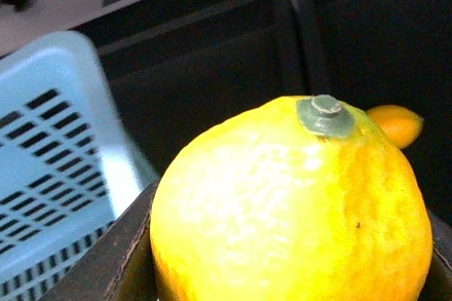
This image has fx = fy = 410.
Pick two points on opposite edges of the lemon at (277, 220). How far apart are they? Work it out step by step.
True size ≈ 5.1 cm
Edges: (151, 220), (429, 220)
Size in the image = 429 - 151 = 278 px
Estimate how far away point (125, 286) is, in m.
0.067
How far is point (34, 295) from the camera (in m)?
0.406
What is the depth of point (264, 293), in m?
0.062
